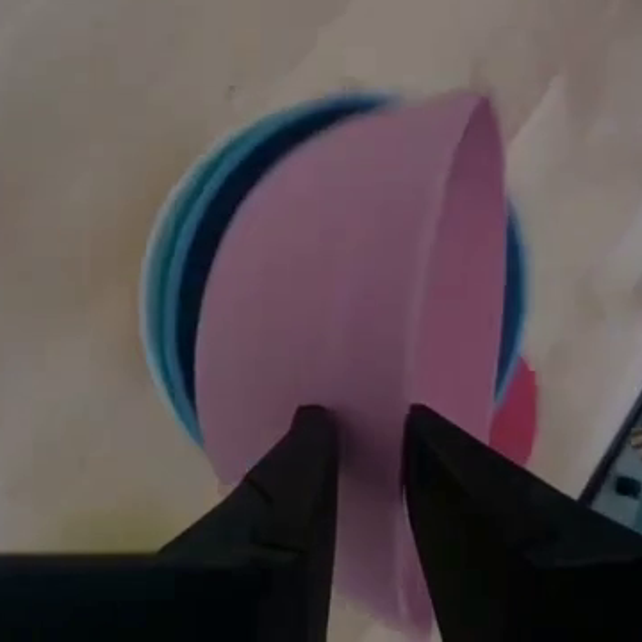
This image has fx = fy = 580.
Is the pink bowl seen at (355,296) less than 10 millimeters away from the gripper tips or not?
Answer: no
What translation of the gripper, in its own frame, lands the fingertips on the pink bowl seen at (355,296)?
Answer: 3 millimeters to the left, then 21 millimeters up, then 16 millimeters forward
